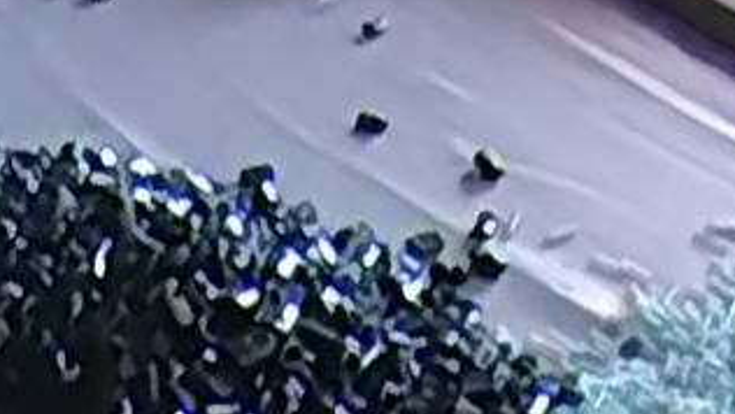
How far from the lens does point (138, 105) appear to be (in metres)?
0.822

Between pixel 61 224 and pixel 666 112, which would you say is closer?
pixel 61 224

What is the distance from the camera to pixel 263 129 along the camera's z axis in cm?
81.8

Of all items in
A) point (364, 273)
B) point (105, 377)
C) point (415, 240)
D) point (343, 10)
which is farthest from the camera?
point (343, 10)

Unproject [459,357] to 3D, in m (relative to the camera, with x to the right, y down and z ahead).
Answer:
(0.031, 0.051, 0.606)

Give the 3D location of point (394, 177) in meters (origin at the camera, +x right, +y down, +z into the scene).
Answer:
(0.012, -0.013, 0.784)

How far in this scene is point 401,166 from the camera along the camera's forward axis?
792 millimetres

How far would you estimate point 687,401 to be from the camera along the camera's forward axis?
593 millimetres

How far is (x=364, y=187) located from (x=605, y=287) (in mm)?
123

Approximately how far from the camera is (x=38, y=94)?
0.831 m

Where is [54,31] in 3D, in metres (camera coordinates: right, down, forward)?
(-0.163, -0.092, 0.902)

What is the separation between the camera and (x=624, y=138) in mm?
829

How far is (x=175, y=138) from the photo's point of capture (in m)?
0.801

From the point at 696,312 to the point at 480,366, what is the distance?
0.110m

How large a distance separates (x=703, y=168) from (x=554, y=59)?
0.126m

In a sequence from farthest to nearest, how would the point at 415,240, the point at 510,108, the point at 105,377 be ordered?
the point at 510,108
the point at 415,240
the point at 105,377

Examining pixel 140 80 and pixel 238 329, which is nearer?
pixel 238 329

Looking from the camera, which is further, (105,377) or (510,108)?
(510,108)

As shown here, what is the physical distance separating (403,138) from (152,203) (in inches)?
8.85

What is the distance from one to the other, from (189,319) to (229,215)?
3.66 inches

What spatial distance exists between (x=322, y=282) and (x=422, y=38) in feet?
1.091

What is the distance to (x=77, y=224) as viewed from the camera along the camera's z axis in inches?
22.73

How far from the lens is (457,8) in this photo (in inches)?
38.18
